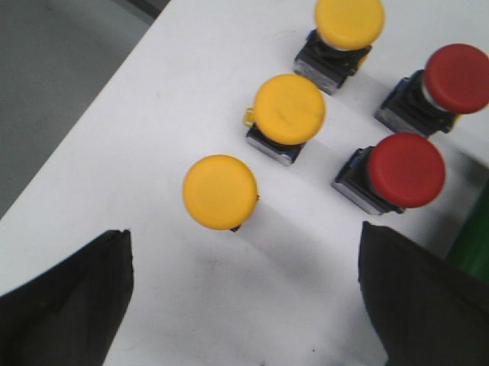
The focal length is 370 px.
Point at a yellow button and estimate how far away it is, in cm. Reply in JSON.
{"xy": [219, 184], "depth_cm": 18.7}
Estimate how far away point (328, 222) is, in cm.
25.6
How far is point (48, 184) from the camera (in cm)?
26.2
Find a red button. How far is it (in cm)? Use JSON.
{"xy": [406, 167], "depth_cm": 19.0}
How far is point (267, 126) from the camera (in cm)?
19.4
